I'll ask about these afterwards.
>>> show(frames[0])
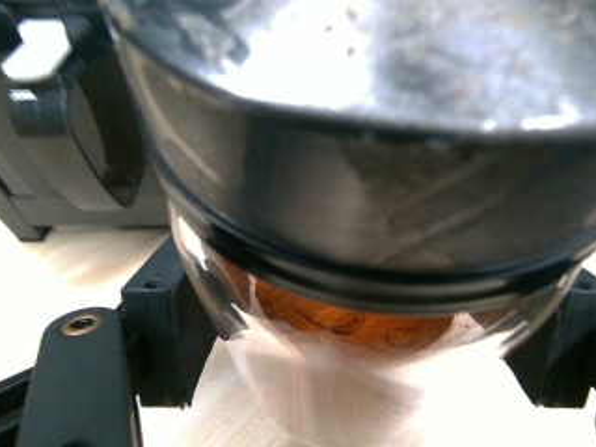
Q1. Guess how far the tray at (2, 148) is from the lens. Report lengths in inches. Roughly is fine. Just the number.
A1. 5

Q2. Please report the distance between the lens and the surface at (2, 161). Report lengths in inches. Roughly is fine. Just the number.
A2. 6

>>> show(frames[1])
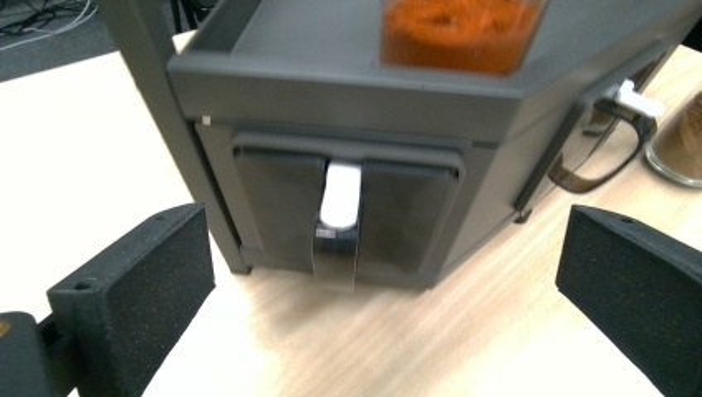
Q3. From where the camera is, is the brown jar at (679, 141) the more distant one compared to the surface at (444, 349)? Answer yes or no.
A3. Yes

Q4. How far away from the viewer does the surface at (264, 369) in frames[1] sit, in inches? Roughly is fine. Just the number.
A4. 7

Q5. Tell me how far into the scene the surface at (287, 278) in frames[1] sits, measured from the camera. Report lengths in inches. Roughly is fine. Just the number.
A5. 8

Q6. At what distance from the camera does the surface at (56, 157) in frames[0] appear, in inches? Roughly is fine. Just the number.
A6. 4

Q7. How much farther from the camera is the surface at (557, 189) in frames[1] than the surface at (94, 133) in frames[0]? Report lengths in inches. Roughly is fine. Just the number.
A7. 5

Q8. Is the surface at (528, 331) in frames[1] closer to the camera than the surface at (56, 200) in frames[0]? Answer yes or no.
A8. No

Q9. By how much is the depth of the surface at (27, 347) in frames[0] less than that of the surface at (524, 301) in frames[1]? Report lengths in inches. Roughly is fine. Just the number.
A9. 2

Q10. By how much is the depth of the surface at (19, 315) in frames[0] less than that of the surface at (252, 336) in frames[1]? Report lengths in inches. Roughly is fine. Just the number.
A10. 1

